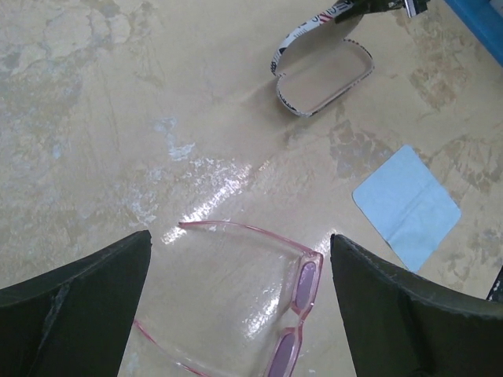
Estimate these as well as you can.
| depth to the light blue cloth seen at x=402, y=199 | 42.4 cm |
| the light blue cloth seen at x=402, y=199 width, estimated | 13.5 cm |
